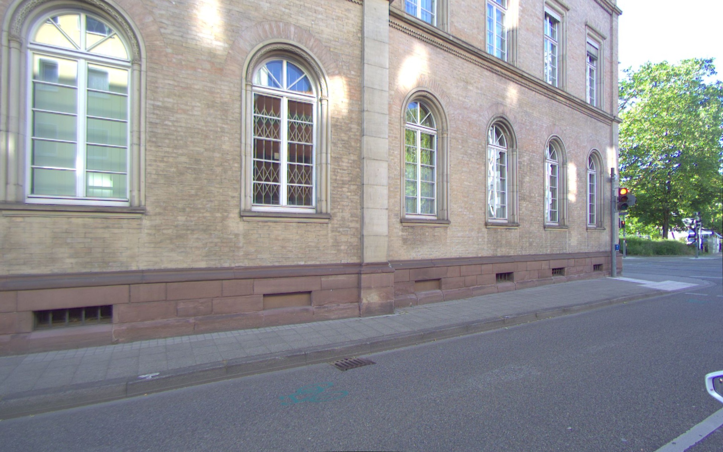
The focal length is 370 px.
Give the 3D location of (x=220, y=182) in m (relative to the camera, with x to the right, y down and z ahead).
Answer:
(-2.26, -0.69, 5.81)

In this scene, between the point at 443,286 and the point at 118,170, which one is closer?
the point at 118,170

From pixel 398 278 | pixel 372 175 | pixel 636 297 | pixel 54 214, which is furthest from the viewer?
pixel 636 297

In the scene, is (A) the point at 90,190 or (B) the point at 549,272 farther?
(B) the point at 549,272

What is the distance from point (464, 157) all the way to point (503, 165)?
6.95 feet

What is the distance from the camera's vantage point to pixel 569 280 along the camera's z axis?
1173 centimetres

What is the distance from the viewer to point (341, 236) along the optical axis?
6791mm

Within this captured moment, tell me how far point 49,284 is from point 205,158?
8.29 feet

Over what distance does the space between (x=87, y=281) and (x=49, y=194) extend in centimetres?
125

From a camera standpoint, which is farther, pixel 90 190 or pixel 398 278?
pixel 398 278

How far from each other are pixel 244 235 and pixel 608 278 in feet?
39.9

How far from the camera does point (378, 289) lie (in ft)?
22.9

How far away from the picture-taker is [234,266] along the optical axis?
5.86 metres

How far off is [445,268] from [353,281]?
279 centimetres

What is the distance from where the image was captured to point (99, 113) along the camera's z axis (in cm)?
563

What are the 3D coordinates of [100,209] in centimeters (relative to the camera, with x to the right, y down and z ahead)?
(-361, -25, 507)

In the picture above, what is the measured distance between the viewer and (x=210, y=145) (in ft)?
18.6

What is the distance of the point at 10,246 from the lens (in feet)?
15.2

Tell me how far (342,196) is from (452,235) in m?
3.41

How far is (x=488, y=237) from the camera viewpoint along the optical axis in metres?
9.80

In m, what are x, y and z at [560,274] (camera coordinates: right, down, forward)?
(6.36, 1.41, 11.98)

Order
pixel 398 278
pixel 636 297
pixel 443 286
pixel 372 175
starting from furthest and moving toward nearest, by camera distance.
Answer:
pixel 636 297
pixel 443 286
pixel 398 278
pixel 372 175

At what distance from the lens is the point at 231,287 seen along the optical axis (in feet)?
19.0
